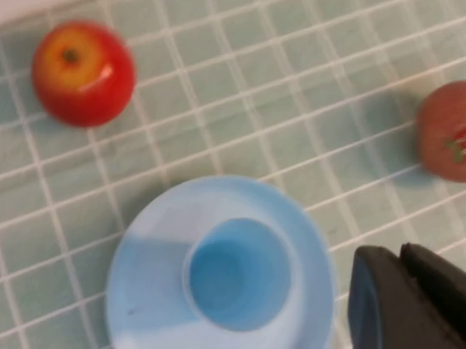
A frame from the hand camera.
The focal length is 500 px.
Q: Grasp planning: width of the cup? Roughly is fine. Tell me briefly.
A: The cup: about 9 cm.
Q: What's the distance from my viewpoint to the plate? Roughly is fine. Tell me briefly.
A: Its depth is about 43 cm.
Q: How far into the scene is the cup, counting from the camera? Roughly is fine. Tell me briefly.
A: It's roughly 43 cm from the lens.
